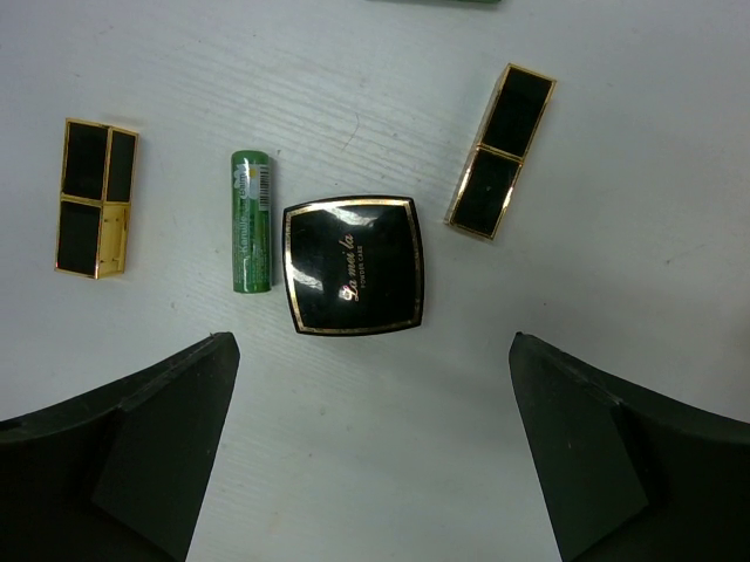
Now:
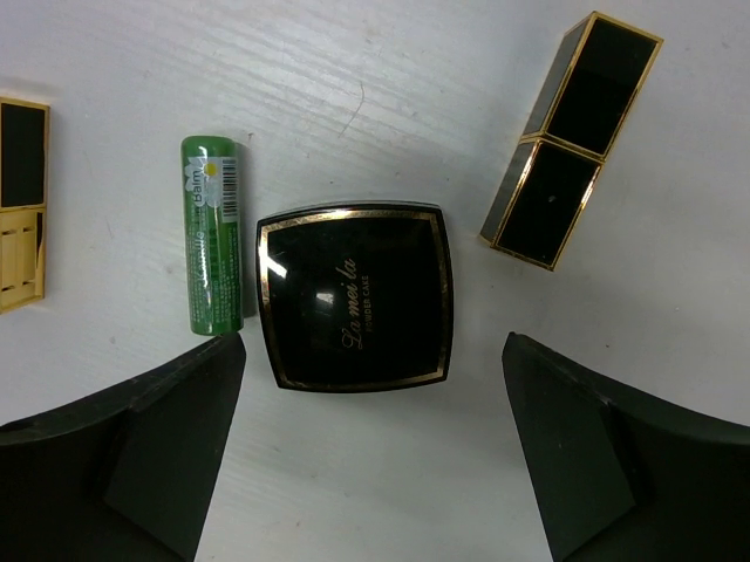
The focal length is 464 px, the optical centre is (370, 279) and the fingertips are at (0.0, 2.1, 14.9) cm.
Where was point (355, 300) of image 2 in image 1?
[353, 264]
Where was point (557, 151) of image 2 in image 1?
[490, 156]
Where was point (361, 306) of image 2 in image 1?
[357, 268]
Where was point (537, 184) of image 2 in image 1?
[477, 179]
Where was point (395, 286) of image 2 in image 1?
[381, 253]
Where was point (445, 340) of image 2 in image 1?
[419, 293]
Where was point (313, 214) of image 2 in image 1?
[322, 203]
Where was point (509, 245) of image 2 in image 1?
[460, 221]
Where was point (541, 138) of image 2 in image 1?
[479, 147]
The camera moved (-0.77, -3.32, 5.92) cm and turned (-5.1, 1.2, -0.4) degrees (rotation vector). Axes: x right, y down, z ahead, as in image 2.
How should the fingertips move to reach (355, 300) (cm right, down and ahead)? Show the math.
Match in image 1: (353, 264)
Lens distortion: small
Corrected for the turn = (353, 264) rotated by (5.1, -1.2, 0.4) degrees = (343, 222)
Disparity in y = 222 - 300 = -78 px
Pixels from centre = 222 - 279 = -57 px
Depth = (focal length × move down - pixels from centre × move ahead) / disparity = (464 × (-3.32) - (-57) × 5.92) / (-78) = (-1540.48 - (-337.44)) / (-78) = -1203.04 / (-78) = 15.4 cm
Right of the camera = (x - centre x) × depth / focal length = (355 - 370) × 15.4 / 464 = -0.5 cm
Down from the camera = (y - centre y) × depth / focal length = (300 - 279) × 15.4 / 464 = 0.7 cm
From the fingertips = (right, down, depth) - fingertips = (-0.5, 0.7, 15.4) - (0.0, 2.1, 14.9) = (-0.5, -1.4, 0.5) cm
Would closing now pinch that exact spot? maybe
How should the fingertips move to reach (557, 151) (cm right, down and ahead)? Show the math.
Match in image 1: (490, 156)
Lens distortion: small
Corrected for the turn = (490, 156) rotated by (5.1, -1.2, 0.4) degrees = (484, 112)
Disparity in x = 484 - 557 = -73 px
Pixels from centre = 484 - 370 = 114 px
Depth = (focal length × move right - pixels from centre × move ahead) / disparity = (464 × (-0.77) - 114 × 5.92) / (-73) = (-357.28 - 674.88) / (-73) = -1032.16 / (-73) = 14.1 cm
Right of the camera = (x - centre x) × depth / focal length = (557 - 370) × 14.1 / 464 = 5.7 cm
Down from the camera = (y - centre y) × depth / focal length = (151 - 279) × 14.1 / 464 = -3.9 cm
From the fingertips = (right, down, depth) - fingertips = (5.7, -3.9, 14.1) - (0.0, 2.1, 14.9) = (5.7, -6.0, -0.8) cm
Would closing now pinch that exact spot? no
